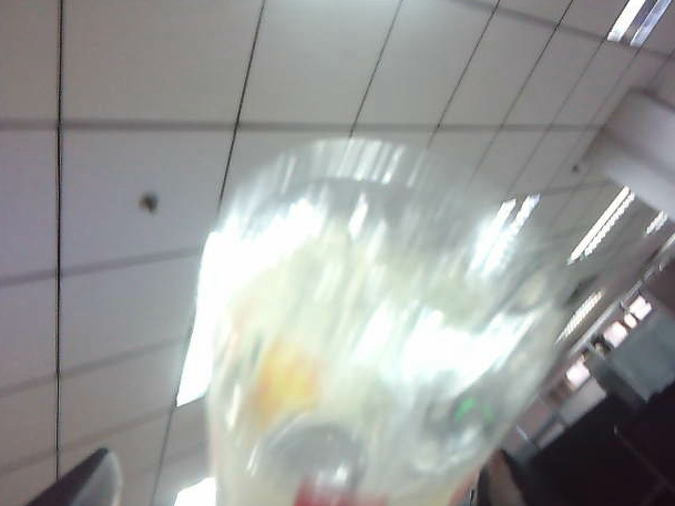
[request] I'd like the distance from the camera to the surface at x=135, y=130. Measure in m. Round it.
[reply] Approximately 1.6 m.
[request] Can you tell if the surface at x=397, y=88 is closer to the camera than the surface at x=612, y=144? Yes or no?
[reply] Yes.
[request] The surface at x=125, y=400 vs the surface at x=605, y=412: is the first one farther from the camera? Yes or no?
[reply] Yes.
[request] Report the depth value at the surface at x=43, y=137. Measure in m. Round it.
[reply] Approximately 1.4 m.
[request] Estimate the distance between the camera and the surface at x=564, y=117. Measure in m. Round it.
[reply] Approximately 3.0 m.
